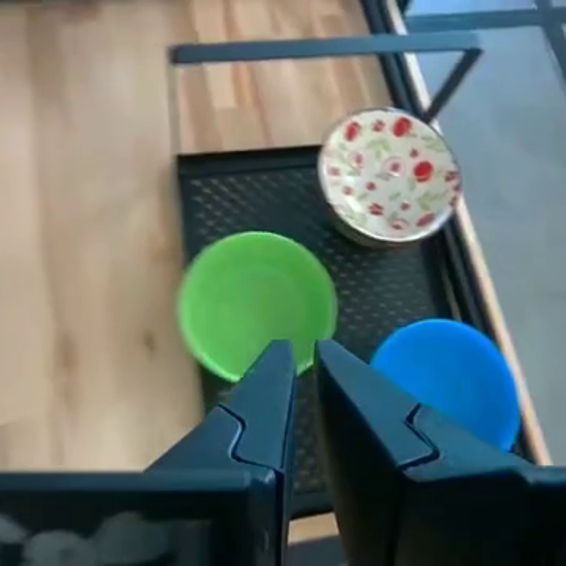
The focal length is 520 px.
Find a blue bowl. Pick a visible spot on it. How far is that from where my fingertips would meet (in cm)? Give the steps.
Where the fingertips would meet: at (316, 368), depth ≈ 10.9 cm
Blue bowl: at (444, 378), depth ≈ 42.8 cm
Forward = object depth - fingertip depth = 42.8 - 10.9 = 31.9 cm
Right of the fingertips ≈ 13.8 cm
Down from the fingertips ≈ 6.3 cm
Straight-line distance = sqrt(forward^2 + right^2 + down^2) = sqrt(31.9^2 + 13.8^2 + 6.3^2) = 35.3 cm
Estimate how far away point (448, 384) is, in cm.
42.7
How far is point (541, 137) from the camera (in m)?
1.585
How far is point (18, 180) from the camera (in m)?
0.457
